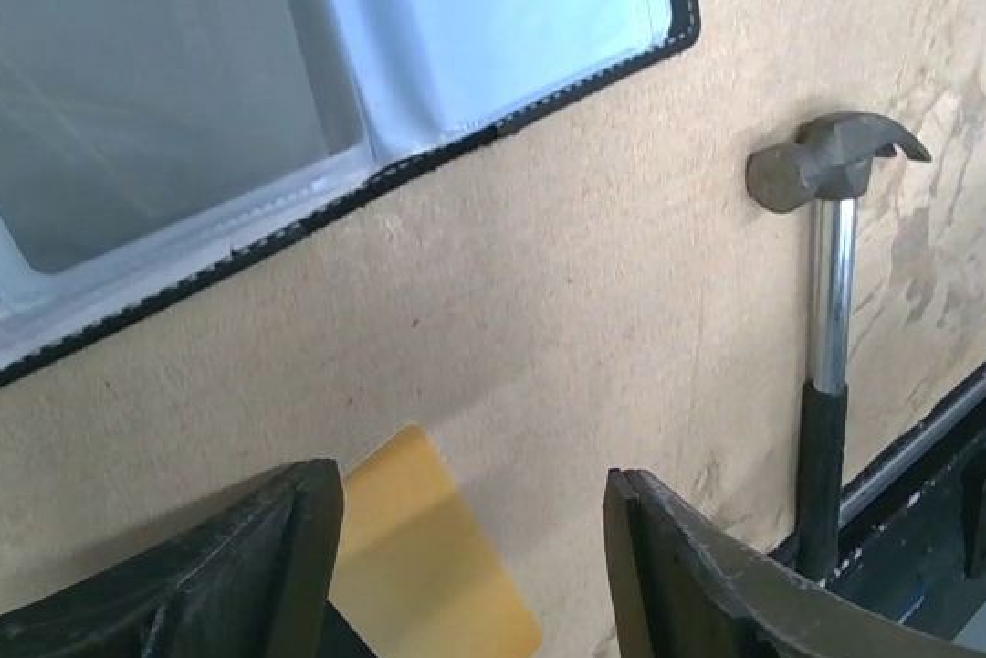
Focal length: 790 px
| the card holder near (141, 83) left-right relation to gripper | left |
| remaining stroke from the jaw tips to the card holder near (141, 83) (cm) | 1.7 |
